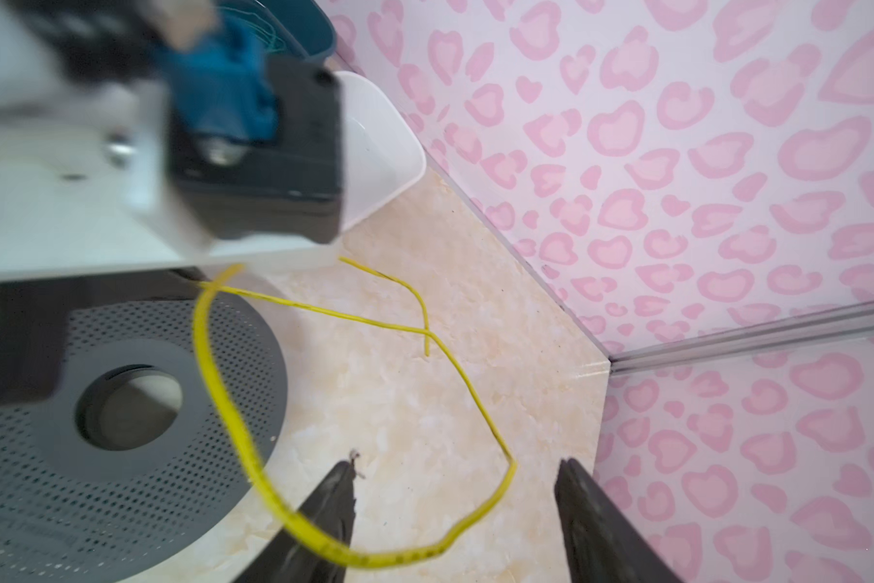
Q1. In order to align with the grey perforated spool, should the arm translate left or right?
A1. left

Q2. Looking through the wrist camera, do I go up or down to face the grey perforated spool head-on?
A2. down

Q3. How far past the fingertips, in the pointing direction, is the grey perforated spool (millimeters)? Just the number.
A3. 66

